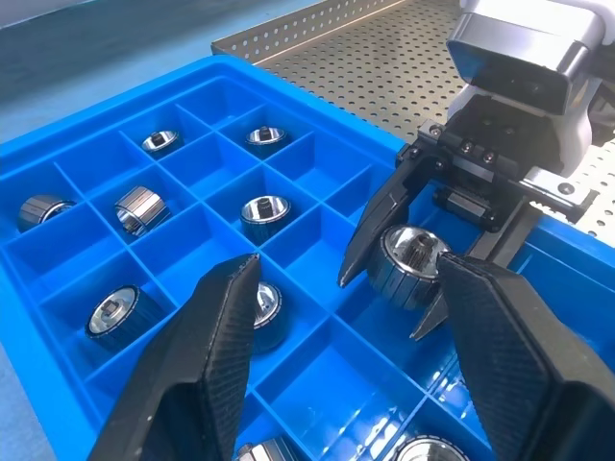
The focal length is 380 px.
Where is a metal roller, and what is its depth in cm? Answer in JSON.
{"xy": [402, 271], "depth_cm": 16.0}
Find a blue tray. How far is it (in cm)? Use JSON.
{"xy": [349, 386], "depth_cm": 18.9}
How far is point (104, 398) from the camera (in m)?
0.171
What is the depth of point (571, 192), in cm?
14.7
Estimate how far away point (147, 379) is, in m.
0.061
